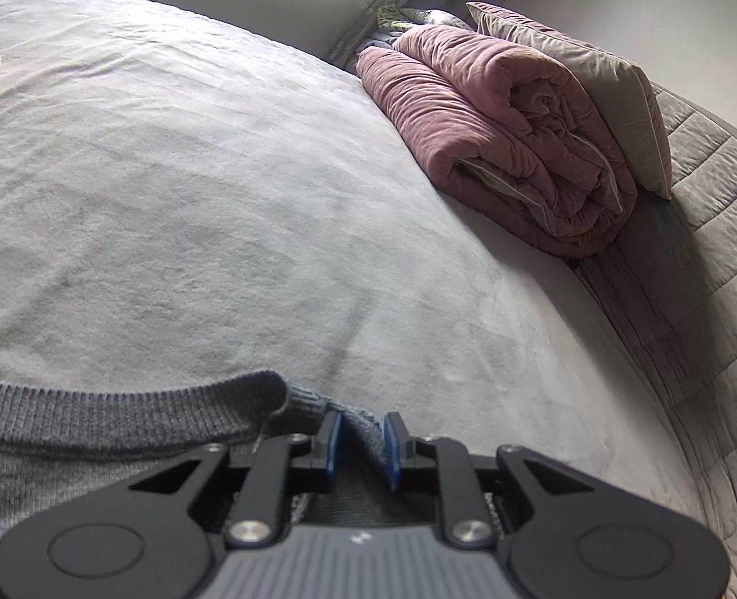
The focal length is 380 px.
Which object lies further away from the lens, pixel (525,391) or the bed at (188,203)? Pixel (525,391)
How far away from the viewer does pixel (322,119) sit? About 49 cm
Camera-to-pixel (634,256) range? About 69 cm
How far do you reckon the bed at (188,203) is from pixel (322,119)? About 34 cm
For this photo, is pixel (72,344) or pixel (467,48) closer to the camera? Pixel (72,344)
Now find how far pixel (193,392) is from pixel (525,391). About 25 cm
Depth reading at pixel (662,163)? About 57 cm
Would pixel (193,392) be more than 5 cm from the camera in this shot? Yes
